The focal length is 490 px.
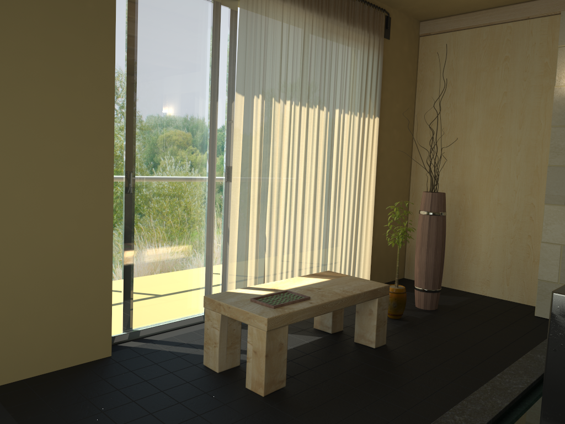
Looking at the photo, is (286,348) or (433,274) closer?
(286,348)

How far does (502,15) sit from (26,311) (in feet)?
14.5

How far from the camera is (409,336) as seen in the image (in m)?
3.40

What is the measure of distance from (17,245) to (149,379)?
959 mm

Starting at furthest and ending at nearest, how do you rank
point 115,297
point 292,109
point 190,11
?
point 292,109 → point 190,11 → point 115,297

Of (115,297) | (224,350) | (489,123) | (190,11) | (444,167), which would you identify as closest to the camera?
(224,350)

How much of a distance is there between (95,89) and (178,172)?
0.81m

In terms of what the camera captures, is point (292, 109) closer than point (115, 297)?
No

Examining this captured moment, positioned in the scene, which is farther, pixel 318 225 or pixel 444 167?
pixel 444 167

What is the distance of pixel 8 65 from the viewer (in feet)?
7.66

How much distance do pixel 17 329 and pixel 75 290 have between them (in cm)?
33

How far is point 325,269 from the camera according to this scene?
415cm

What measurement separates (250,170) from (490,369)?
77.6 inches

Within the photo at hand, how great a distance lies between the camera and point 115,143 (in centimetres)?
293

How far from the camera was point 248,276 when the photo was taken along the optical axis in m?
3.52

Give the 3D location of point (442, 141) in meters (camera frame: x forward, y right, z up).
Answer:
(4.86, 1.59, 0.63)

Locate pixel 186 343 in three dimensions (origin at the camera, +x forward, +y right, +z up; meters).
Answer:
(3.09, -0.61, -0.88)

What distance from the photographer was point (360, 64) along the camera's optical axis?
4251 millimetres

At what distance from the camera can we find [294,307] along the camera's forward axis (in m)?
2.61

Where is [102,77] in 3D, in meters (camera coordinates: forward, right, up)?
(2.67, -0.98, 0.69)

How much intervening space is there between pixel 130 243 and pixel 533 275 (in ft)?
11.2

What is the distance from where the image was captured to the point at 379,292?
3.12 m

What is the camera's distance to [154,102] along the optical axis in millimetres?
3097
